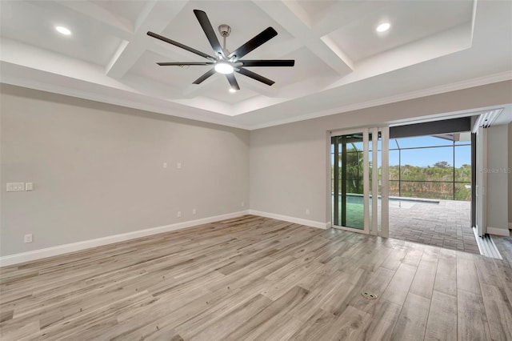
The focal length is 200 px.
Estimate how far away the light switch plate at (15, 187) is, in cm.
311.5
